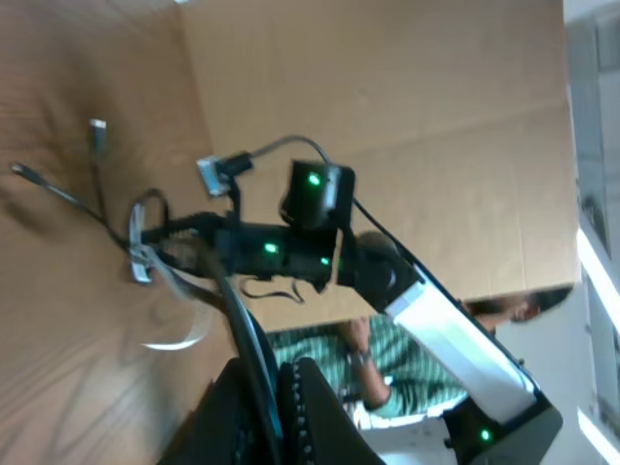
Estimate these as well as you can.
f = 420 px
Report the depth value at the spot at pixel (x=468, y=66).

924 millimeters.

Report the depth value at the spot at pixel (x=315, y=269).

430 millimeters.

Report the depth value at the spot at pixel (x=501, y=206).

997 millimeters.

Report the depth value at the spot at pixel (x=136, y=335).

529 millimeters.

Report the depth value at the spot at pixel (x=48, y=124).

431 millimeters.

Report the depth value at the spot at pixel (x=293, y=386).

81 millimeters.

